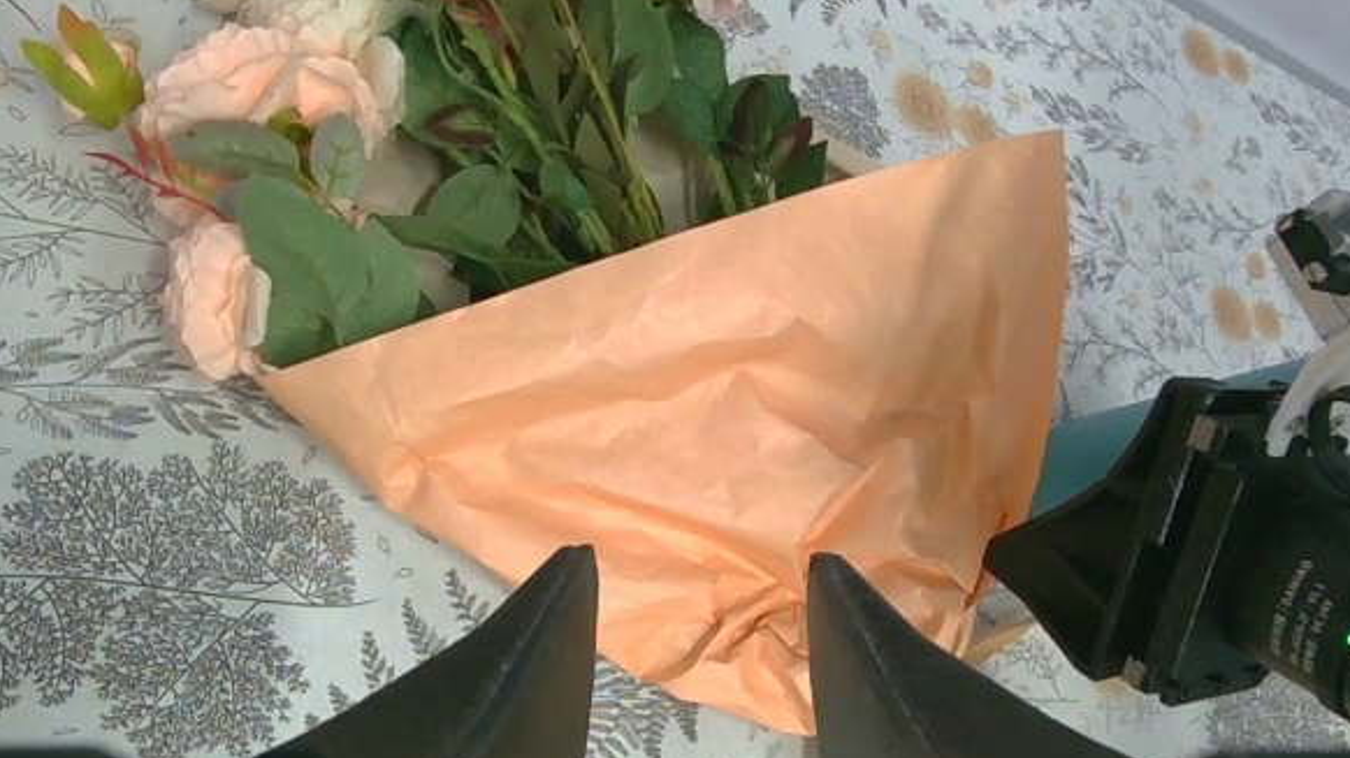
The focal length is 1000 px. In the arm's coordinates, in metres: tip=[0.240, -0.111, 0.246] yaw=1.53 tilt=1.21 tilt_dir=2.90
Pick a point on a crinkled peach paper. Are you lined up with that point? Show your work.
Crinkled peach paper: at (761, 397)
Going straight down, the gripper lands at: (392, 672)
Error right in the image ≈ 0.114 m
Error up in the image ≈ 0.102 m
Image right, in the arm's axes = (cos(yaw), sin(yaw)) = (cos(1.53), sin(1.53)) = (0.041, 0.999)
Image up, in the arm's axes = (-sin(yaw), cos(yaw)) = (-0.999, 0.041)
Move = error right × image right + error up × image up = 0.114 × (0.041, 0.999) + 0.102 × (-0.999, 0.041) = (-0.097, 0.118) m
Goal = tip + move = (0.240, -0.111) + (-0.097, 0.118) = (0.143, 0.007) m
Distance to move = √((-0.097)² + 0.118²) = 0.153 m
Lined up (within 0.02 m)? 0.153 ≥ 0.02, so no
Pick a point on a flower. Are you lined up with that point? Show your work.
Flower: at (221, 288)
Going straight down, the gripper lands at: (392, 672)
Error right in the image ≈ -0.072 m
Error up in the image ≈ 0.112 m
Image right, in the arm's axes = (cos(yaw), sin(yaw)) = (cos(1.53), sin(1.53)) = (0.041, 0.999)
Image up, in the arm's axes = (-sin(yaw), cos(yaw)) = (-0.999, 0.041)
Move = error right × image right + error up × image up = -0.072 × (0.041, 0.999) + 0.112 × (-0.999, 0.041) = (-0.115, -0.067) m
Goal = tip + move = (0.240, -0.111) + (-0.115, -0.067) = (0.125, -0.178) m
Distance to move = √((-0.115)² + (-0.067)²) = 0.133 m
Lined up (within 0.02 m)? 0.133 ≥ 0.02, so no
